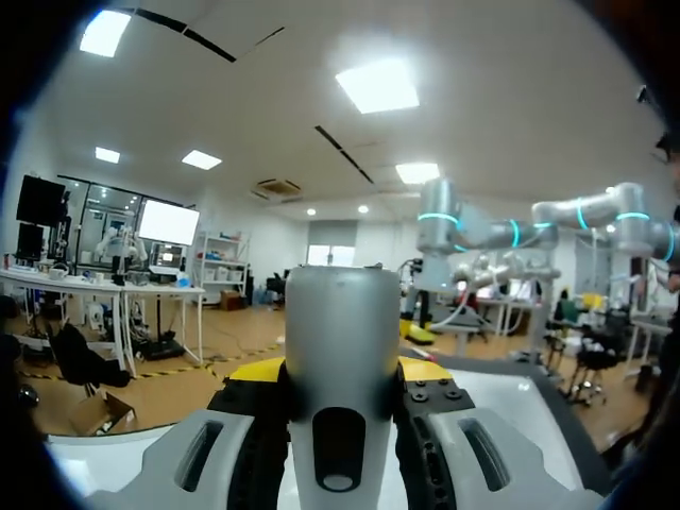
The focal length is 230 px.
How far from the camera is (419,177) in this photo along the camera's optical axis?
3199mm

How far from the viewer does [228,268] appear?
455.8cm

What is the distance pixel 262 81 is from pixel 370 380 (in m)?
2.33

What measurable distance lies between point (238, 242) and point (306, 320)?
5206 mm

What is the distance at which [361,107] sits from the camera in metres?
1.75

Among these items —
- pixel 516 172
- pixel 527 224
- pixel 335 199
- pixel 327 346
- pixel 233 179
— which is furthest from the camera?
pixel 335 199

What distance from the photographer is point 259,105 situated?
182.0 cm

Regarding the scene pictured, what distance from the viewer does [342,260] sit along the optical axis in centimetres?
552.5

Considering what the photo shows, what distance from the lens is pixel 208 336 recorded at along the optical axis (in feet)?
7.99

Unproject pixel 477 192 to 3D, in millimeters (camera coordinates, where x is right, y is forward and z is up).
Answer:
(2321, 3330, 1231)

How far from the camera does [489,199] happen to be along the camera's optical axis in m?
3.41

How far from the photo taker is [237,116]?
195.1 cm

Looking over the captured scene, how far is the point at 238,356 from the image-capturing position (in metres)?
2.11

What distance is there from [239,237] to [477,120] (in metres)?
4.95

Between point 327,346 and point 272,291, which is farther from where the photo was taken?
point 272,291

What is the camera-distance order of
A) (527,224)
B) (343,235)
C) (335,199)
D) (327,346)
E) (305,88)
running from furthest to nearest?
(343,235) > (335,199) > (305,88) > (527,224) > (327,346)

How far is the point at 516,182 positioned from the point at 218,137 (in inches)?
172.14

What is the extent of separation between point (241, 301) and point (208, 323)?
1.44 m

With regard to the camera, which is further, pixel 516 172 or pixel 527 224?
pixel 516 172

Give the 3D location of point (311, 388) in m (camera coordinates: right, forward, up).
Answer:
(-0.013, 0.076, -0.048)

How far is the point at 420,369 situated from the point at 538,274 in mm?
2057

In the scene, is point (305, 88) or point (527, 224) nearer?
point (527, 224)

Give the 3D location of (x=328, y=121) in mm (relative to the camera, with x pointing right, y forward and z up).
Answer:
(-183, 2144, 1568)
